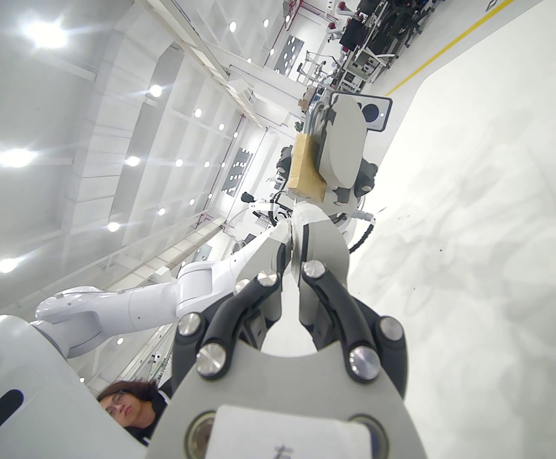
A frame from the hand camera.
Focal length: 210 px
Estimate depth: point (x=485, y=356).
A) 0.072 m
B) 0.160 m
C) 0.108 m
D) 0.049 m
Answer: B
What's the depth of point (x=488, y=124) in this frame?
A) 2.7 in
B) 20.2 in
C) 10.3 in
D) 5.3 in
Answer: C
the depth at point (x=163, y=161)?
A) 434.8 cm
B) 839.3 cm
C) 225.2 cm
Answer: A
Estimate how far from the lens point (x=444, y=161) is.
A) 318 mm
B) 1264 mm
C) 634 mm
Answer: A
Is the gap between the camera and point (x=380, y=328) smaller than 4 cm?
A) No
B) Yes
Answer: A
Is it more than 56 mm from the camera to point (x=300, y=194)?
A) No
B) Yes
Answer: B
